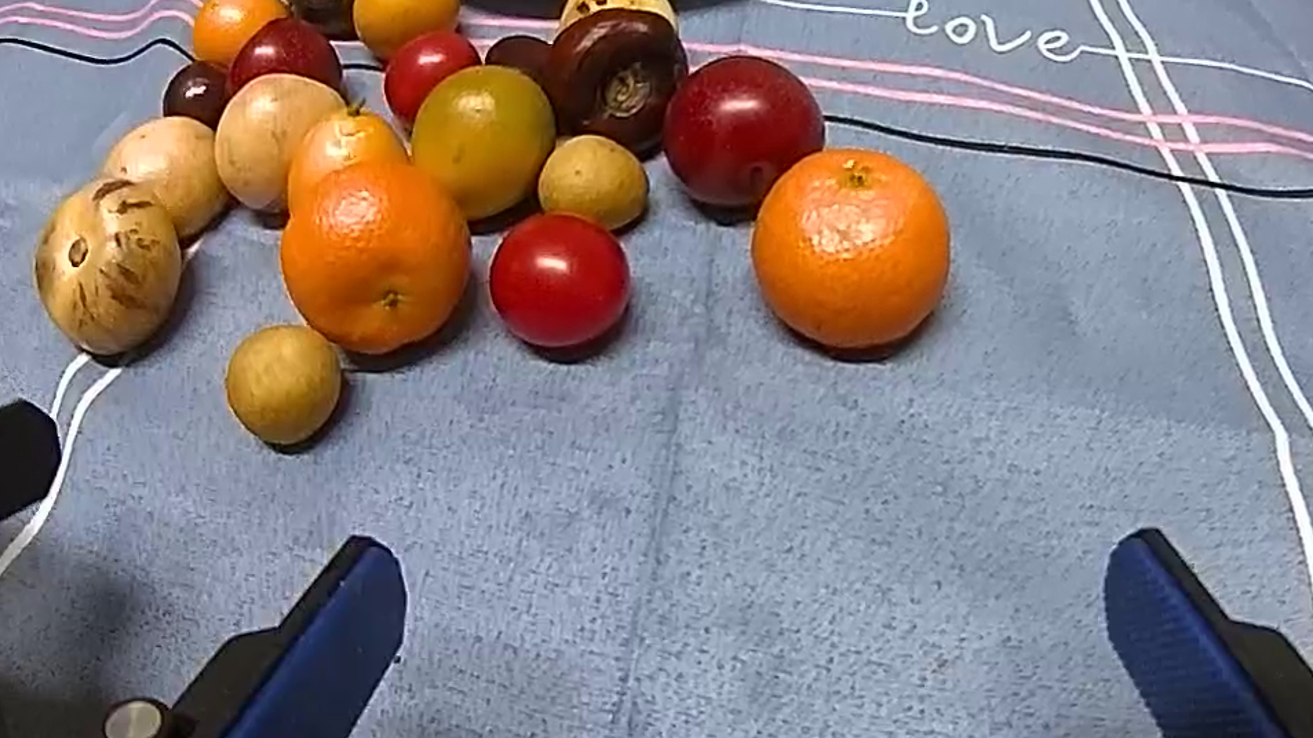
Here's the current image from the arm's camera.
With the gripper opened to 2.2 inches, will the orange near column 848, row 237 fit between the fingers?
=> Yes.
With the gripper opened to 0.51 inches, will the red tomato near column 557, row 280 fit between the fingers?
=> No.
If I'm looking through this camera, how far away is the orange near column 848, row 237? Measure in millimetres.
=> 178
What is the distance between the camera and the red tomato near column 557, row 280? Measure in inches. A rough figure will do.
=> 7
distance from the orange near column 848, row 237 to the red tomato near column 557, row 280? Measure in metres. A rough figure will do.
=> 0.06
